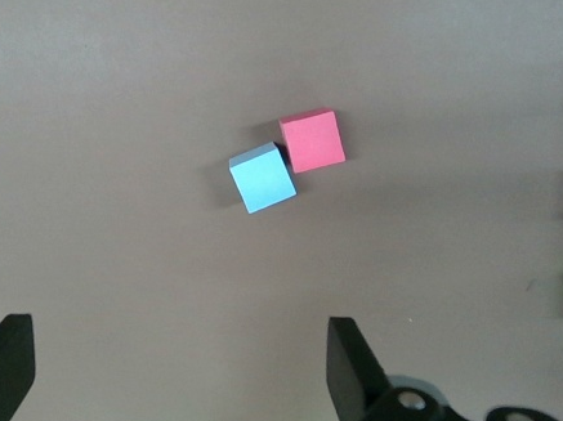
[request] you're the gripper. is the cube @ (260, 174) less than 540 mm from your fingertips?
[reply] yes
